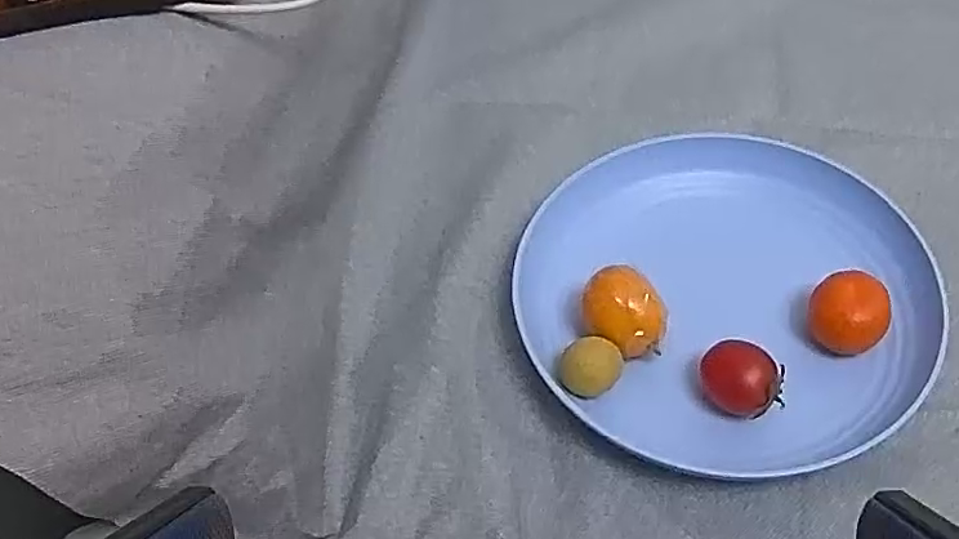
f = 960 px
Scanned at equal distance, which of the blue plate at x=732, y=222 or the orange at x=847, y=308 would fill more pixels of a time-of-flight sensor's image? The blue plate
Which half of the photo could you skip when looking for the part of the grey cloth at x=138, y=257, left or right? Right
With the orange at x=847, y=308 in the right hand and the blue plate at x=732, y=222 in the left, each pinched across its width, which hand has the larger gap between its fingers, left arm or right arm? Left arm
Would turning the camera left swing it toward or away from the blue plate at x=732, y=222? Away from
